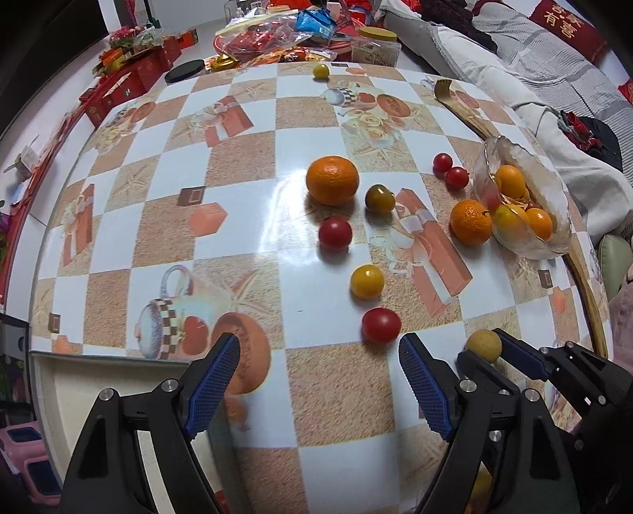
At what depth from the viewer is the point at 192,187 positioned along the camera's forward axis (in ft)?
0.61

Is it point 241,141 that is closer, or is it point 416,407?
point 416,407

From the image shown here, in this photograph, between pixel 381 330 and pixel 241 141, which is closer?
pixel 381 330

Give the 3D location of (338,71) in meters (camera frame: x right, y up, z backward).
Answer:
(0.028, 0.282, -0.261)

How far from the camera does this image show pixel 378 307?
0.16 m

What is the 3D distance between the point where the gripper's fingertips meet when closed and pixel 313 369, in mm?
28

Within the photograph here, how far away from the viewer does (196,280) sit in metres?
0.16

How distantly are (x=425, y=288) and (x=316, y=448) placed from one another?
0.428 ft

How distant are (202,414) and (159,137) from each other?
292 mm

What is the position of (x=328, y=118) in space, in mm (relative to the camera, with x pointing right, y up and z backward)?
(10, 159, -219)

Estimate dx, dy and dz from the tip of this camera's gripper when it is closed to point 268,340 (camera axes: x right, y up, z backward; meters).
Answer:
(-0.031, -0.009, -0.016)

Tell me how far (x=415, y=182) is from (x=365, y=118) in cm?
9.5

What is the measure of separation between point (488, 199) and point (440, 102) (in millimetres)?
203

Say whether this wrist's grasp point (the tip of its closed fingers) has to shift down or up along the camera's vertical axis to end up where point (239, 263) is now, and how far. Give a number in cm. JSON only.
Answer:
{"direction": "up", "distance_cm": 3.9}

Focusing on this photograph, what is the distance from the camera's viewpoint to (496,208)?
0.15 metres

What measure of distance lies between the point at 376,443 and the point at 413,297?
0.337 ft

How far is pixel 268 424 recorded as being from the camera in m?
0.13

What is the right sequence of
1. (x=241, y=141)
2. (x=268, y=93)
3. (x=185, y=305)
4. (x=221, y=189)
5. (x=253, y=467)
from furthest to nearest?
(x=268, y=93)
(x=241, y=141)
(x=221, y=189)
(x=185, y=305)
(x=253, y=467)

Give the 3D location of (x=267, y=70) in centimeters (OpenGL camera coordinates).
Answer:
(-7.5, 29.1, -26.1)

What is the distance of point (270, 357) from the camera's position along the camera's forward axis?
0.14m

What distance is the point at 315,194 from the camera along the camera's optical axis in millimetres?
165

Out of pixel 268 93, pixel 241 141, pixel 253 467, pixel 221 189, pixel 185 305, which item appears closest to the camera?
pixel 253 467

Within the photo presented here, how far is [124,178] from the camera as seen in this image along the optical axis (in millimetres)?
189

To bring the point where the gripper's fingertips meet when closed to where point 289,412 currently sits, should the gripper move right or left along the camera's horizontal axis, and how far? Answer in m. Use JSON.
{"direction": "left", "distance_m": 0.018}

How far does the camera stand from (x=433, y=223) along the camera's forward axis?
179mm

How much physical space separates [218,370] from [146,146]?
274mm

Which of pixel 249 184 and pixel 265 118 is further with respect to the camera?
pixel 265 118
